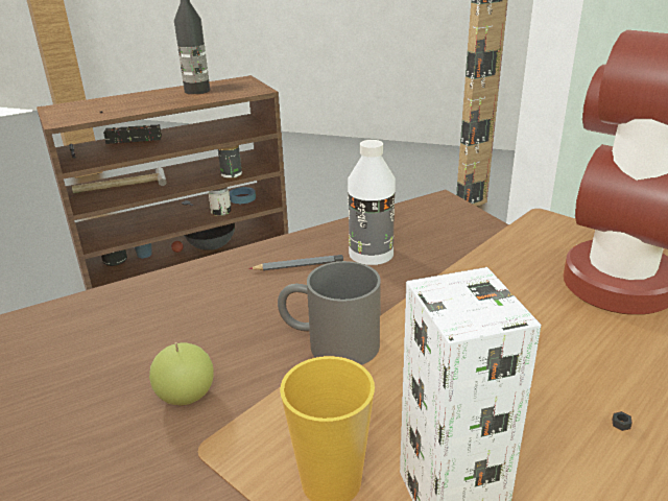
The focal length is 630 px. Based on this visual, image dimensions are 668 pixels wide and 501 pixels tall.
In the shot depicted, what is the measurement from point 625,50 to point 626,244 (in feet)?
0.730

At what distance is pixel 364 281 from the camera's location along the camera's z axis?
0.712 metres

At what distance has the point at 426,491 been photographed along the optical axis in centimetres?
49.3

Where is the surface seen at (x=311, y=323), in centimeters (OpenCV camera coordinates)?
(-2.5, 7.9, 68.6)

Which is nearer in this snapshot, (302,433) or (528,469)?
(302,433)

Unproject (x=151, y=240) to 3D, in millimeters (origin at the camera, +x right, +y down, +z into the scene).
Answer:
(-619, -33, 2137)

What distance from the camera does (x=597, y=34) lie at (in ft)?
5.766

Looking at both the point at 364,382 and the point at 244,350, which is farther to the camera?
the point at 244,350

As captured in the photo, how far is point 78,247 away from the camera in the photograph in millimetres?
2030

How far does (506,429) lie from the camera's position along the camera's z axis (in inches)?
17.83

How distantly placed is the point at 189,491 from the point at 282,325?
250mm

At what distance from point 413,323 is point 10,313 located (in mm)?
581

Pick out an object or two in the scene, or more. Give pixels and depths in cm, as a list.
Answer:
- box (464, 386): 42.0 cm
- nut (624, 423): 59.4 cm
- cup (329, 439): 48.1 cm
- pencil (299, 262): 87.5 cm

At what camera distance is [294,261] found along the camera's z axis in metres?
0.875

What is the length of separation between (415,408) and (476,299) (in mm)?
107

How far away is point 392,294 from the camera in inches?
32.01

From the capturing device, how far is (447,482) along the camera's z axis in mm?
464
